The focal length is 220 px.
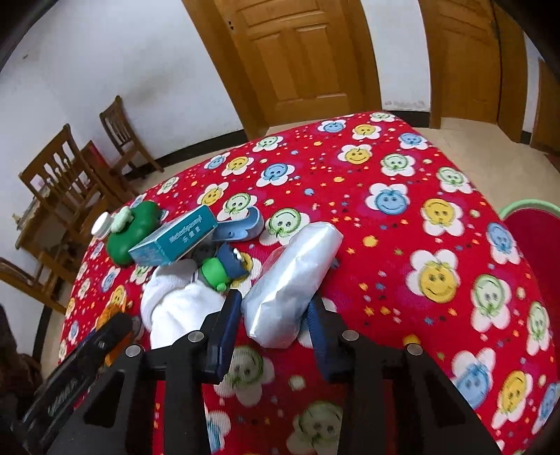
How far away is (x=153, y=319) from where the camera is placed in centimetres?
11.3

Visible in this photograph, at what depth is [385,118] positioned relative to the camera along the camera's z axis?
0.228 metres

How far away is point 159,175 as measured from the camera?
180.7cm

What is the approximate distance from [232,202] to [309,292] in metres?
0.133

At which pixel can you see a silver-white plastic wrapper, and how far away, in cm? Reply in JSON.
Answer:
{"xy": [290, 280], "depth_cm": 10.3}

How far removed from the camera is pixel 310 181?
0.192m

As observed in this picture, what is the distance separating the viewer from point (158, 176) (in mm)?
1791

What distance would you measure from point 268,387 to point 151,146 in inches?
84.88

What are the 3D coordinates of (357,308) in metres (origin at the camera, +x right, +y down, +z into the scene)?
(0.047, 0.040, 0.114)

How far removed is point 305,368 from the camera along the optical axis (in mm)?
103

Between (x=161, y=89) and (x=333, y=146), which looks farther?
(x=161, y=89)

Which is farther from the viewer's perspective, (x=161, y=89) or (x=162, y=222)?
(x=161, y=89)

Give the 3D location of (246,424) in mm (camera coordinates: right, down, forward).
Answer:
(-16, 105, 88)

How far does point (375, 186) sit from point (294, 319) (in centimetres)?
12.7

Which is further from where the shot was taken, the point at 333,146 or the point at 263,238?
the point at 333,146

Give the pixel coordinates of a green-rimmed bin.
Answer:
(532,224)

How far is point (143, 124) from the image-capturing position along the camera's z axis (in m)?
1.443

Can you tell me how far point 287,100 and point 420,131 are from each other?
97.5cm

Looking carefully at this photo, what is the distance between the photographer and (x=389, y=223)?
0.139 meters
